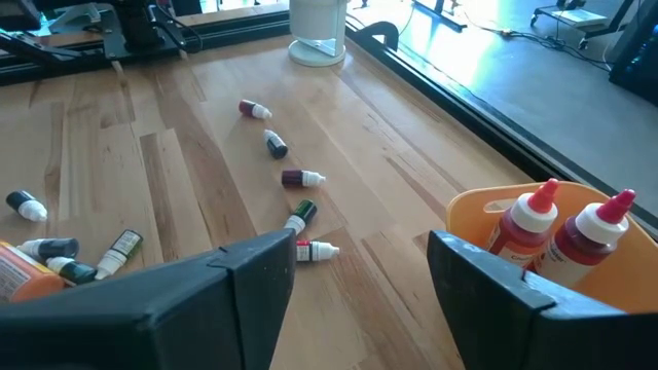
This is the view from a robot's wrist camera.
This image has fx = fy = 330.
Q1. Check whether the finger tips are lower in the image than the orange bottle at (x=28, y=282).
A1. no

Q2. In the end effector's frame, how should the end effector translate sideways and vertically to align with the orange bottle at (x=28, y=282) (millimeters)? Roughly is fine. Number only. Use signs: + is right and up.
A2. [-249, -104]

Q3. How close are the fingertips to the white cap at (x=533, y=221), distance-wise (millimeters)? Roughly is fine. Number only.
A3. 182

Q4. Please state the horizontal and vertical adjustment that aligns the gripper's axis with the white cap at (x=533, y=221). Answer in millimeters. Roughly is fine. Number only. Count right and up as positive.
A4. [130, -51]

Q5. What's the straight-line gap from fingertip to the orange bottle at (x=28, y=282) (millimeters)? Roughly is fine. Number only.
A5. 294

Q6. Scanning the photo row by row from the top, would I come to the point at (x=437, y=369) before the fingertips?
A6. no

